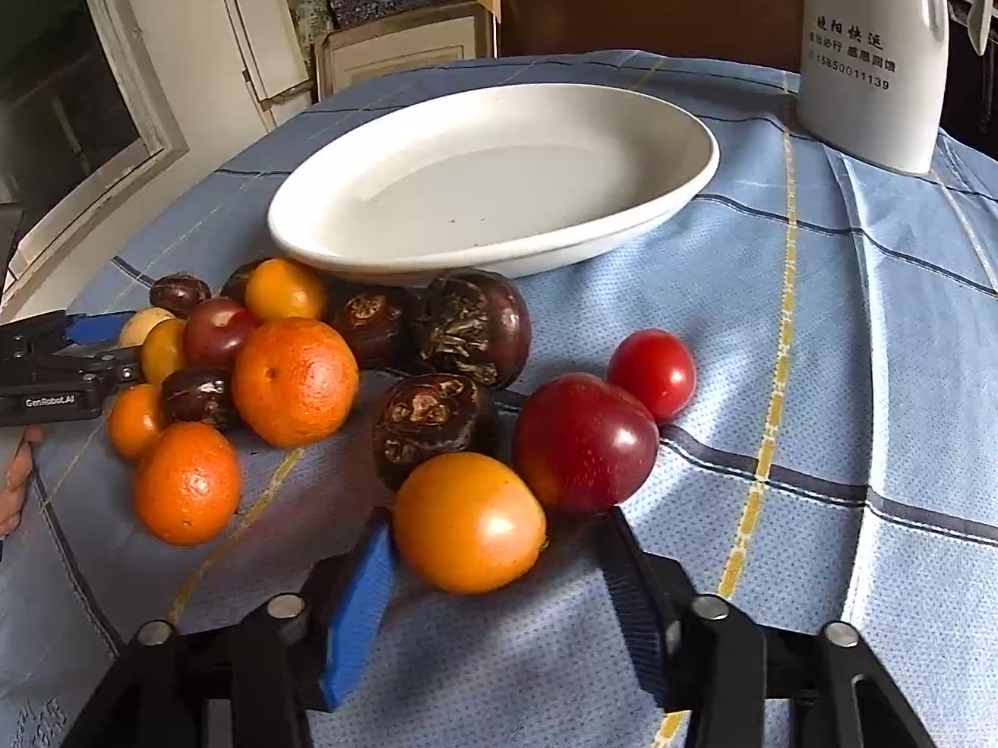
Prompt: the orange fruit near [469, 527], width
Round it. Spell it out.
Response: four centimetres

Prompt: Would a ruler show the red apple near [583, 438] as wider than 6 centimetres? Yes or no?
Response: no

